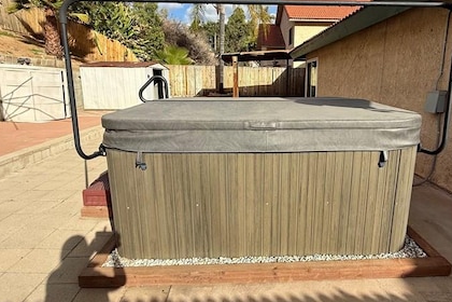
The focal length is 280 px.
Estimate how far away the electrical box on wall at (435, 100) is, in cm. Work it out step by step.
Endpoints: (435, 89), (435, 114)
Physical size ≈ 30.1 cm
Apparent size = 114 - 89 = 25 px
Depth = focal length × physical size / apparent size = 280 × 30.1 / 25 = 337.1 cm
